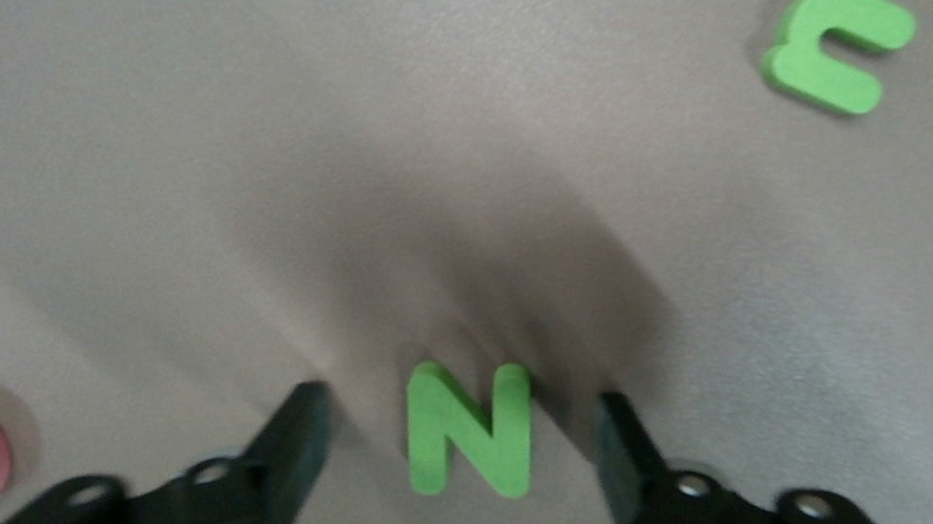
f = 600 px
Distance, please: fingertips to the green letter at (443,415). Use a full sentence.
From the end effector fingertips to the green letter at (443,415) it is 2.3 centimetres.
